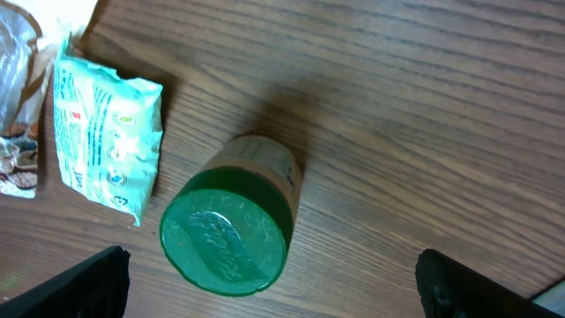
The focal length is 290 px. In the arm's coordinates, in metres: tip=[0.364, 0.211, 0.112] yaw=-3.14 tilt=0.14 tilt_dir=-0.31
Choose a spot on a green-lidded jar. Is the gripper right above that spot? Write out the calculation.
Green-lidded jar: pixel (228, 219)
Where the gripper would land: (302, 144)
Gap right in the image ≈ -0.028 m
Gap up in the image ≈ -0.009 m
Image right, in the arm's axes = (cos(yaw), sin(yaw)) = (cos(-3.14), sin(-3.14)) = (-1.000, -0.002)
Image up, in the arm's axes = (-sin(yaw), cos(yaw)) = (0.002, -1.000)
Move = gap right × image right + gap up × image up = -0.028 × (-1.000, -0.002) + (-0.009) × (0.002, -1.000) = (0.028, 0.009) m
Goal = tip + move = (0.364, 0.211) + (0.028, 0.009) = (0.392, 0.220) m
Distance to move = √(0.028² + 0.009²) = 0.029 m
Lined up (within 0.02 m)? 0.029 ≥ 0.02, so no
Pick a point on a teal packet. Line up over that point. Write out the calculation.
Teal packet: pixel (107, 109)
Where the gripper would land: (302, 144)
Gap right in the image ≈ -0.120 m
Gap up in the image ≈ 0.028 m
Image right, in the arm's axes = (cos(yaw), sin(yaw)) = (cos(-3.14), sin(-3.14)) = (-1.000, -0.002)
Image up, in the arm's axes = (-sin(yaw), cos(yaw)) = (0.002, -1.000)
Move = gap right × image right + gap up × image up = -0.120 × (-1.000, -0.002) + 0.028 × (0.002, -1.000) = (0.120, -0.028) m
Goal = tip + move = (0.364, 0.211) + (0.120, -0.028) = (0.484, 0.183) m
Distance to move = √(0.120² + (-0.028)²) = 0.123 m
Lined up before the move (within 0.02 m)? 0.123 ≥ 0.02, so no
